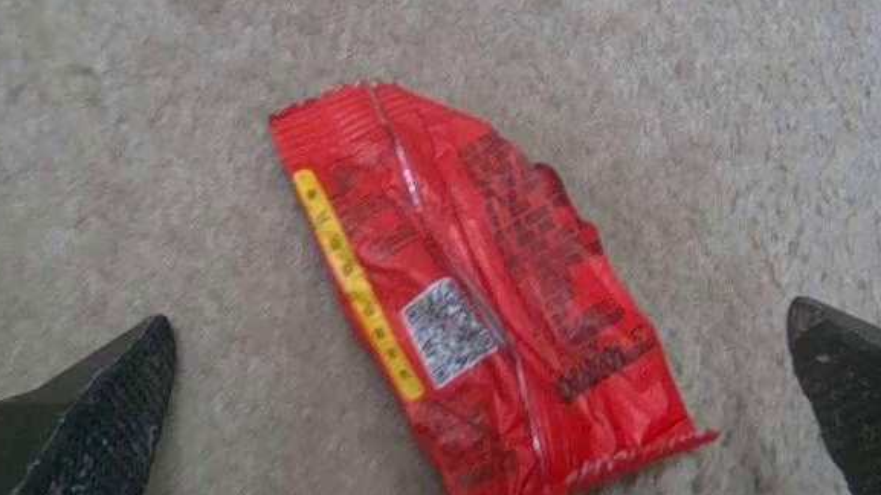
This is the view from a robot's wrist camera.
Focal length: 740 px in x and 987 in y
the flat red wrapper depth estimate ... 0.139 meters
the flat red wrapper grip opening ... 0.051 meters
